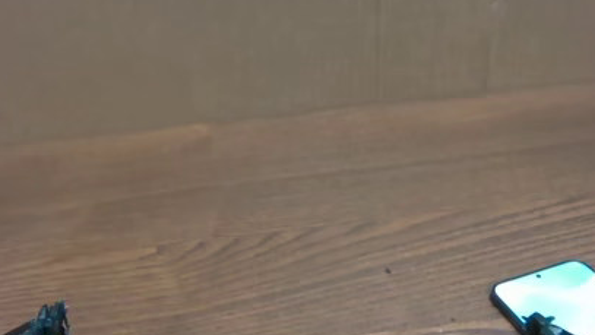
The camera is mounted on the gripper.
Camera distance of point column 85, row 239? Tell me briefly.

Depth: 417 millimeters.

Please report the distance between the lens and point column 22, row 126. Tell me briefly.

602 millimeters, roughly.

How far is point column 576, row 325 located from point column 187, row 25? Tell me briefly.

About 486 millimeters apart.

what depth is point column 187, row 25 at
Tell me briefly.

Roughly 563 millimeters from the viewpoint.

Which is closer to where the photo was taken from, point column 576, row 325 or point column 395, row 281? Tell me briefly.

point column 576, row 325

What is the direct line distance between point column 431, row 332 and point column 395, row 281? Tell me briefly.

About 50 millimeters apart.

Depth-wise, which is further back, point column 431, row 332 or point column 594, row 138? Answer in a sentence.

The more distant is point column 594, row 138.

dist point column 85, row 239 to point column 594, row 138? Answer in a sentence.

It's about 516 millimeters.

